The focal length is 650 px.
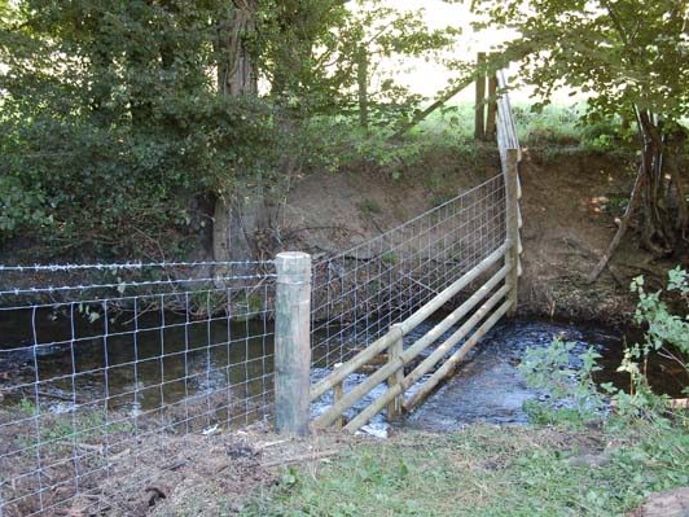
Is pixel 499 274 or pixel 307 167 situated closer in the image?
pixel 499 274

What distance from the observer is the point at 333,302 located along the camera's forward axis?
800 centimetres

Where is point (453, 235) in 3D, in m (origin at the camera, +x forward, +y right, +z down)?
(9.62, 1.64, -0.35)

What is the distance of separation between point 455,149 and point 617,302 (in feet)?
11.5

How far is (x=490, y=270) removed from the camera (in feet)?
30.6

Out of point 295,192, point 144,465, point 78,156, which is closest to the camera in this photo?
point 144,465

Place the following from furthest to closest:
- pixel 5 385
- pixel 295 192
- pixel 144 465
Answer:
1. pixel 295 192
2. pixel 5 385
3. pixel 144 465

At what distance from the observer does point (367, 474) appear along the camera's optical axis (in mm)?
3315

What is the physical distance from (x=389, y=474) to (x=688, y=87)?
19.6ft

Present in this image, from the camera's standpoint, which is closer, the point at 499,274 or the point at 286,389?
the point at 286,389

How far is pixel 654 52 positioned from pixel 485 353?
393cm

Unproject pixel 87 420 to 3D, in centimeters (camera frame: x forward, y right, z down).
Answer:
(479, -189, 119)

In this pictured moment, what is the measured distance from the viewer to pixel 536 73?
7.54 metres

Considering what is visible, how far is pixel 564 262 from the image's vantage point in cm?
940

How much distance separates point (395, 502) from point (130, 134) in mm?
6259

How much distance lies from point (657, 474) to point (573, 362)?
172 inches

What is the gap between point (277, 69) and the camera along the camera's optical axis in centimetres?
889

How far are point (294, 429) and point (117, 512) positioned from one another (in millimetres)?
1173

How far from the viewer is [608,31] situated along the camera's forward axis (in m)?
7.57

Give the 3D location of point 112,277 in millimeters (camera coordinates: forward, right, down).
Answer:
(9013, -3223, 269)

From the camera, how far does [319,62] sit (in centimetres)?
923

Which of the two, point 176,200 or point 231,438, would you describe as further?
point 176,200

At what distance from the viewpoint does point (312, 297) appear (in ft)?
28.6
